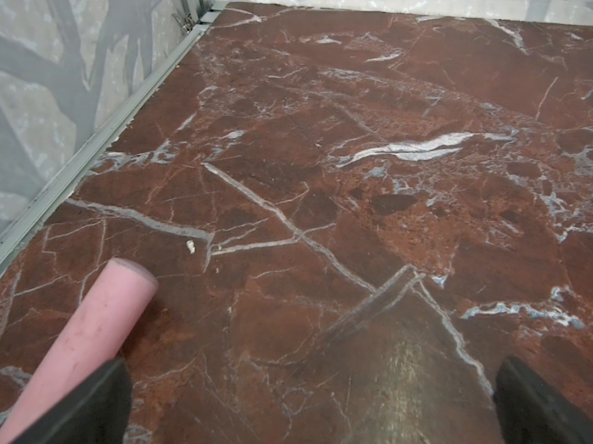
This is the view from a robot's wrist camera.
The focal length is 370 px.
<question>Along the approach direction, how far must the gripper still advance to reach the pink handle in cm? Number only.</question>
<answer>4.7</answer>
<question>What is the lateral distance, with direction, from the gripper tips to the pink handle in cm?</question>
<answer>9.2 to the left</answer>
